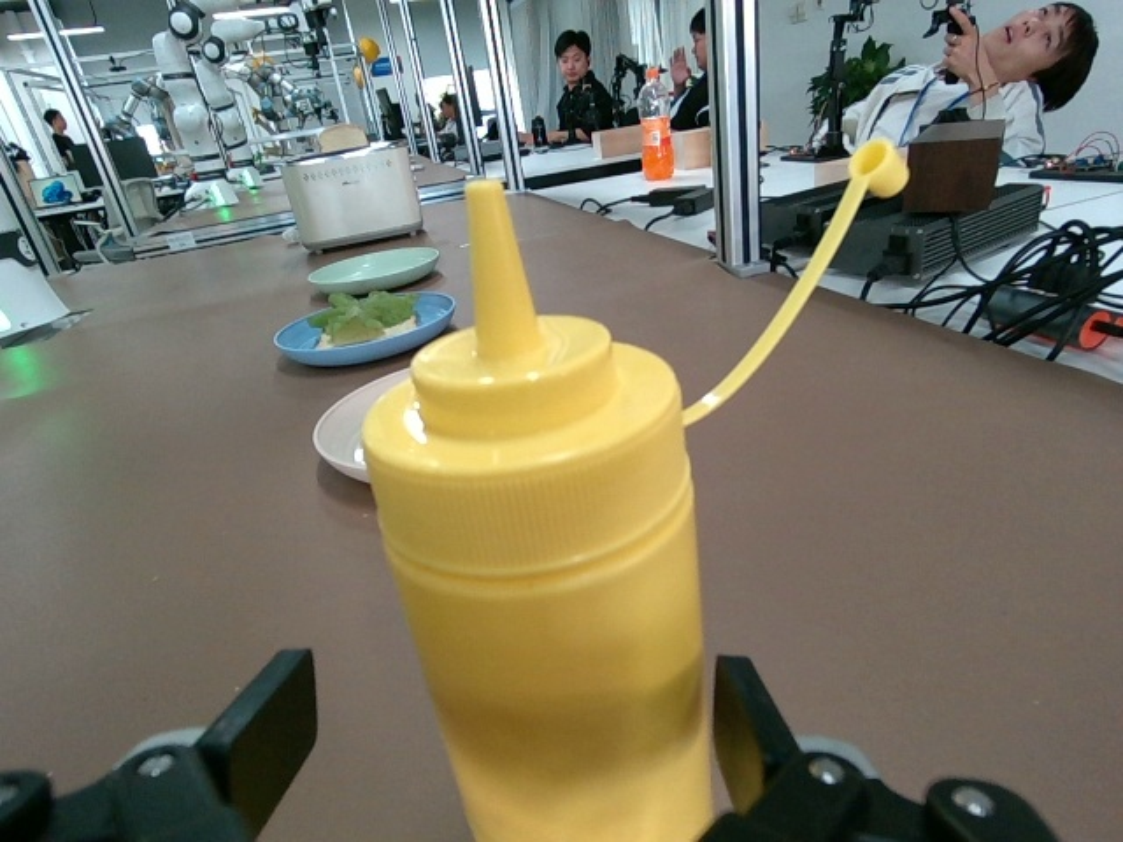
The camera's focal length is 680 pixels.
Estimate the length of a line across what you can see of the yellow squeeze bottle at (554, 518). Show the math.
Real size ≈ 5.7 cm
Edge pixels: (377, 499), (694, 534)
Apparent size = sqrt((694 - 377)^2 + (534 - 499)^2) = 319 px
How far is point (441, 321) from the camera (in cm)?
70.5
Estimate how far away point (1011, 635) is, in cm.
26.5
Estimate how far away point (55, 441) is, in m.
0.608
